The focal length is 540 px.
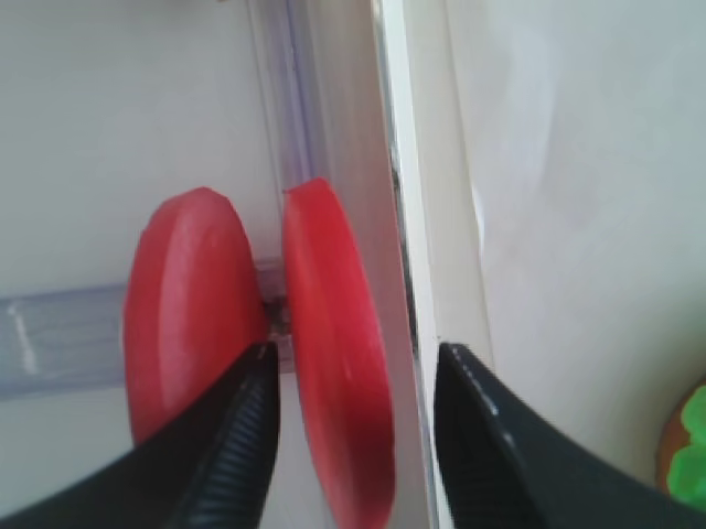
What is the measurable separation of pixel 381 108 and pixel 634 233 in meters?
0.090

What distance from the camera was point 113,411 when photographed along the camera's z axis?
0.600ft

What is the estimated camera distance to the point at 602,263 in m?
0.175

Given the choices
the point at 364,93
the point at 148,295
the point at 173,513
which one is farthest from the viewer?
the point at 364,93

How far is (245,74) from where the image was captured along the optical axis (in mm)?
169

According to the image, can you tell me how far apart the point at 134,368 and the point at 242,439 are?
0.076ft

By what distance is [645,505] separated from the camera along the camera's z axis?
0.062 metres

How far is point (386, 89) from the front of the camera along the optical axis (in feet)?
0.550

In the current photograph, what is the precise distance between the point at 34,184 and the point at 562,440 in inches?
6.64

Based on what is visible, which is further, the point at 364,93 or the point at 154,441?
the point at 364,93

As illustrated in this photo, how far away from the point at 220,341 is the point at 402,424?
8.9 cm

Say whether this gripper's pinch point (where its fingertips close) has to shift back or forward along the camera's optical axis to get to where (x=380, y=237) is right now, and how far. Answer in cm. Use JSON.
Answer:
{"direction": "forward", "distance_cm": 5.3}

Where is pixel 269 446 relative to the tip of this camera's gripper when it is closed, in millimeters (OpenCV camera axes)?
(-18, 13, -14)

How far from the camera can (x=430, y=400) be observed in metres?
0.181

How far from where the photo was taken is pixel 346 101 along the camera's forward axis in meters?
0.169

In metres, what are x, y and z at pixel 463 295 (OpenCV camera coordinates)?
(0.036, 0.018, 0.177)

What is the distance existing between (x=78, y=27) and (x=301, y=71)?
0.228 ft

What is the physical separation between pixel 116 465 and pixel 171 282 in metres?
0.035

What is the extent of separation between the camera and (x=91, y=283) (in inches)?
6.97

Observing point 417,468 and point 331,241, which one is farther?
point 417,468

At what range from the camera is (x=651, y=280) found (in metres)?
0.175

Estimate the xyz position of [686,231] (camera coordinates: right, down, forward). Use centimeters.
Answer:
(10.5, -0.3, 17.3)

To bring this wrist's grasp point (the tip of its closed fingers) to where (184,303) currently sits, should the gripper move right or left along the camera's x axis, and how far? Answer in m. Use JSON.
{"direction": "left", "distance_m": 0.032}

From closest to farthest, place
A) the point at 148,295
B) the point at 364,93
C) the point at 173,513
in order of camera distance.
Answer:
the point at 173,513
the point at 148,295
the point at 364,93

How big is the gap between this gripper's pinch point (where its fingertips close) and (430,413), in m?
0.071

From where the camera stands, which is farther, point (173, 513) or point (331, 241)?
point (331, 241)

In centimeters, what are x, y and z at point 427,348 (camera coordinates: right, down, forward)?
(2.4, 3.6, 17.9)
